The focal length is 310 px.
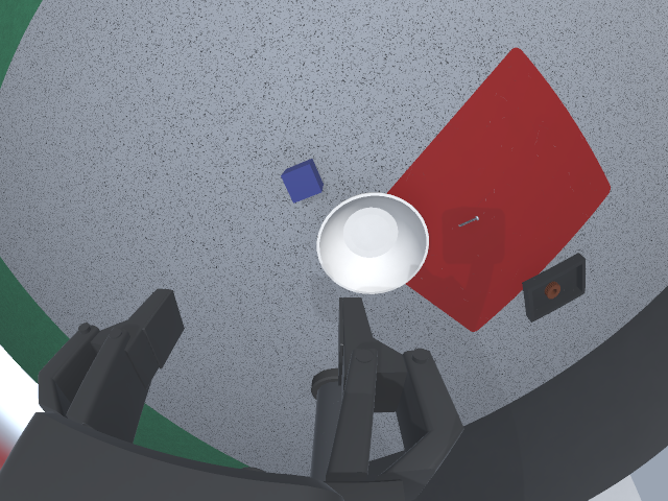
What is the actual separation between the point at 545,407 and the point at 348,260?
22.79 inches

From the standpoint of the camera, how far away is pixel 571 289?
1.320ft

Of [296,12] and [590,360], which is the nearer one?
[296,12]

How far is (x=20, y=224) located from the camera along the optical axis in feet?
1.22

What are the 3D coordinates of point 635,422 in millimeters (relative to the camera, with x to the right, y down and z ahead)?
(589, 336, 323)

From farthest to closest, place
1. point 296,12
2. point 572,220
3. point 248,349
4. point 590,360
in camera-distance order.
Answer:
point 590,360, point 248,349, point 572,220, point 296,12

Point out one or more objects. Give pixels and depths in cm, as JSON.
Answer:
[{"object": "gear", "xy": [552, 290], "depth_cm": 40.2}, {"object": "bowl", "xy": [373, 243], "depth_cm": 37.2}, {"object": "cube", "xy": [303, 181], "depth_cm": 30.9}]

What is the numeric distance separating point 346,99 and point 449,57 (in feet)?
0.41

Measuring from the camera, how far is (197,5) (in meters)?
0.24

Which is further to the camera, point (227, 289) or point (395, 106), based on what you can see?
point (227, 289)

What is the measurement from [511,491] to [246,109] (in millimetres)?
797

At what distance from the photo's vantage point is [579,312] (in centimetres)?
43.0

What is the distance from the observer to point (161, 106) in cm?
29.8

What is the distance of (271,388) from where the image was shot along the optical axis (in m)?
0.52

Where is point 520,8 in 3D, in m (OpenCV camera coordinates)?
(0.216, -0.280, 0.231)

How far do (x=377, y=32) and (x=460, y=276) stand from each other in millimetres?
320

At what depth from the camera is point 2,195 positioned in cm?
34.2

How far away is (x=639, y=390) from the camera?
0.36 meters
